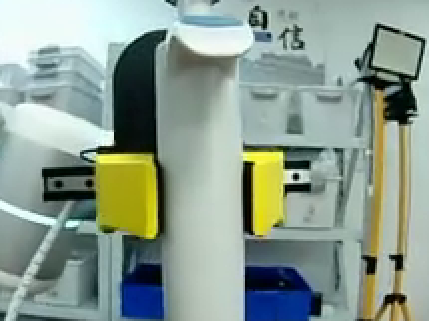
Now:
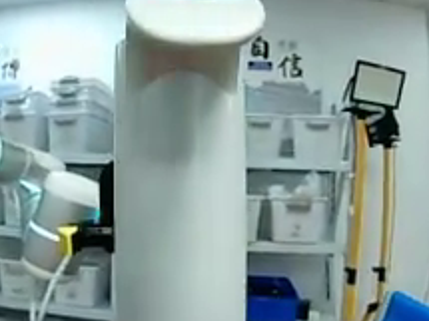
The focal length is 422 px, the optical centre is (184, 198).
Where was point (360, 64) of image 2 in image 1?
[379, 28]
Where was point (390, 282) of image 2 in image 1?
[406, 271]
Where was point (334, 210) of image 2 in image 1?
[343, 193]
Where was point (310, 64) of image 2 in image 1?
[312, 36]
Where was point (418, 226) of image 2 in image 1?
out of view
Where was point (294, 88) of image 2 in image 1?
[296, 61]
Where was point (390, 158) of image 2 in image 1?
[405, 135]
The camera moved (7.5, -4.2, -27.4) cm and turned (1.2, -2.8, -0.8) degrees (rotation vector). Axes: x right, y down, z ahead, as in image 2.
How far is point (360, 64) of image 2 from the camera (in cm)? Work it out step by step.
Same point in image 1: (379, 28)
Lens distortion: too large to triangulate
Depth by eye ≈ 173.3 cm
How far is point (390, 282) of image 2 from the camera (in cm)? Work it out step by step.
Same point in image 1: (406, 271)
Lens distortion: too large to triangulate
Depth by eye ≈ 249.4 cm
